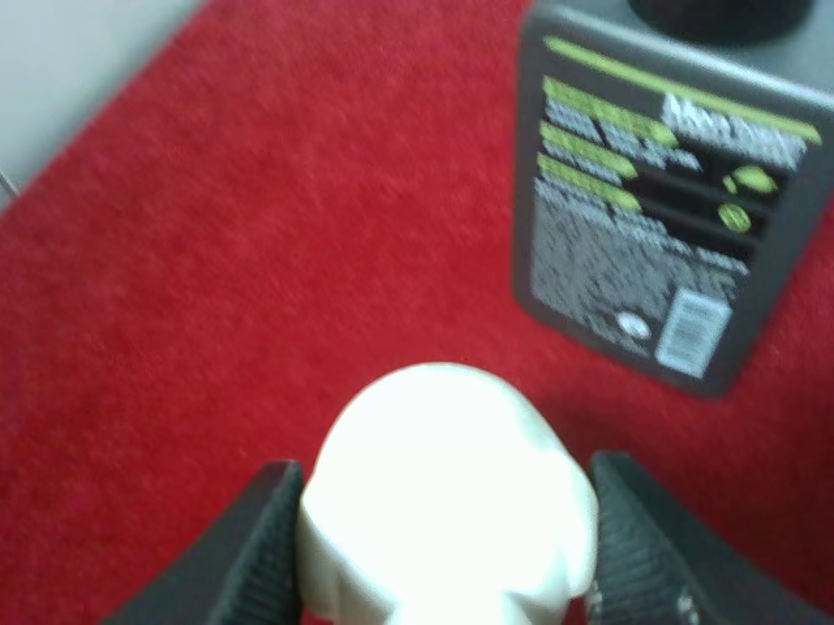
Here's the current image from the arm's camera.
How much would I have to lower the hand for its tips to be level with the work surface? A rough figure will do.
approx. 7 cm
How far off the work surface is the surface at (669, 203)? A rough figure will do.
approx. 7 cm
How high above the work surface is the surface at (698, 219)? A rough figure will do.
approx. 6 cm
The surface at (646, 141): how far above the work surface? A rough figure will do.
approx. 8 cm
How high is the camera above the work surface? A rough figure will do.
approx. 19 cm
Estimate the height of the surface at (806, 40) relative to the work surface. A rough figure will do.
approx. 10 cm
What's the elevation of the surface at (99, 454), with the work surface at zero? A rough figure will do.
approx. 0 cm
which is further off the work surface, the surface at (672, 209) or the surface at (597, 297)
the surface at (672, 209)
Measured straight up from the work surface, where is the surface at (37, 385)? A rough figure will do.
approx. 0 cm
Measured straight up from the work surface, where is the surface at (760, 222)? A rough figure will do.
approx. 7 cm
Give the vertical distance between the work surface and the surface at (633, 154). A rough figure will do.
approx. 8 cm
